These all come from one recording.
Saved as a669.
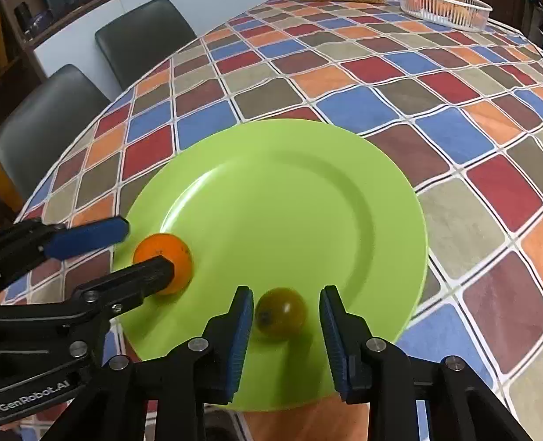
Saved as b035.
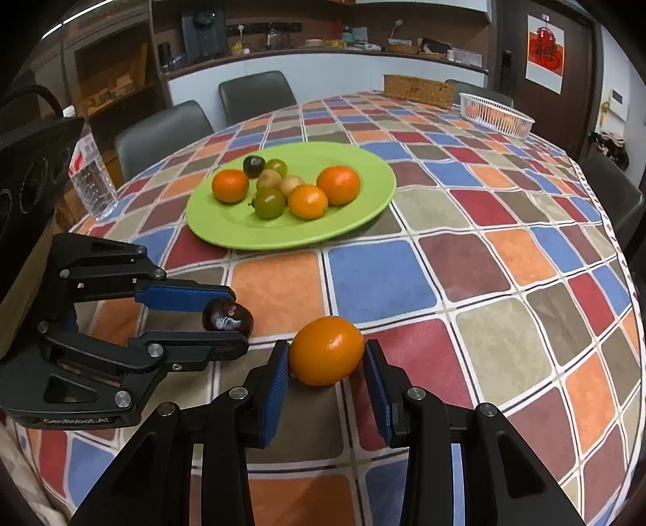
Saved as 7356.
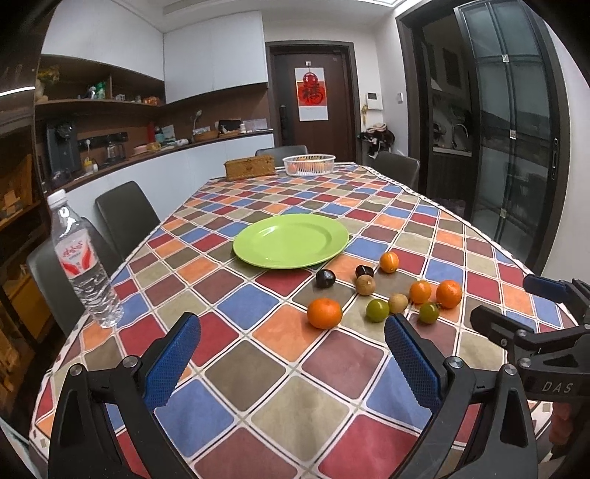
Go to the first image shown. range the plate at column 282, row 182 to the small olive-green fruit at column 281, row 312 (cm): 10.8
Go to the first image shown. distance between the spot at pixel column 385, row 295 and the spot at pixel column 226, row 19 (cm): 154.1
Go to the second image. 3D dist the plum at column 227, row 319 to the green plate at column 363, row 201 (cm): 14.8
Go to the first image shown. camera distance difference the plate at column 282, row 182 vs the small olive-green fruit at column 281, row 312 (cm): 7.8
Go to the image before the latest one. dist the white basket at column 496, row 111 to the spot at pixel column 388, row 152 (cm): 50.5
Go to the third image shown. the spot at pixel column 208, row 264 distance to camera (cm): 40.7
